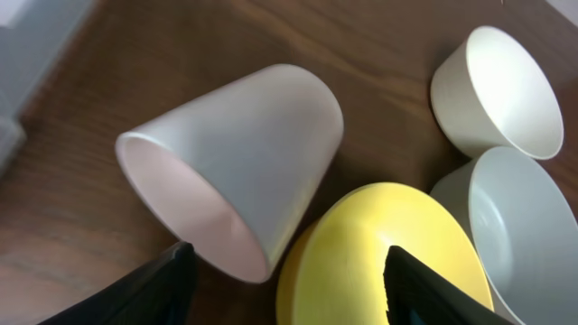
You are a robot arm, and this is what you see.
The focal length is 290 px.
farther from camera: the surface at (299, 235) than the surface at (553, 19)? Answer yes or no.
no
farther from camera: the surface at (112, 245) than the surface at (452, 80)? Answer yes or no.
no
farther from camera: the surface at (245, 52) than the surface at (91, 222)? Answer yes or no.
yes
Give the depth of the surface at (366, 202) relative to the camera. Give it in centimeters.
16.2 cm
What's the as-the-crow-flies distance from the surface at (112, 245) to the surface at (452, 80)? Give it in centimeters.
25.4 cm
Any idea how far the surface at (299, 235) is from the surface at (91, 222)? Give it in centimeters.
10.5 cm
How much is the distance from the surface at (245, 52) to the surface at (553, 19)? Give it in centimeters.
52.1 cm
